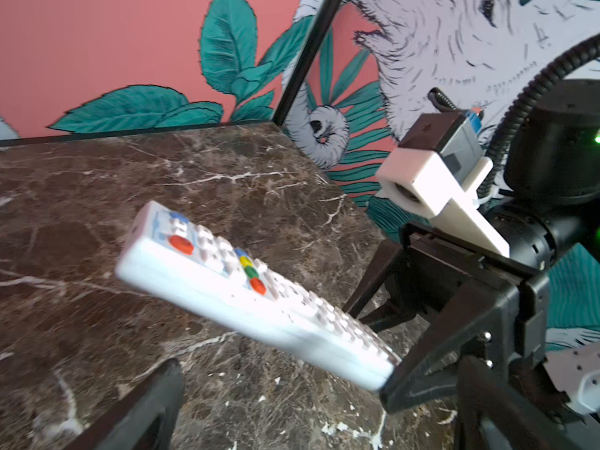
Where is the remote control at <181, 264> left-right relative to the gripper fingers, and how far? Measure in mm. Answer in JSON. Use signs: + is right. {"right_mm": -42}
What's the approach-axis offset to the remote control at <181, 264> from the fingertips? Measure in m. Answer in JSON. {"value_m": 0.012}
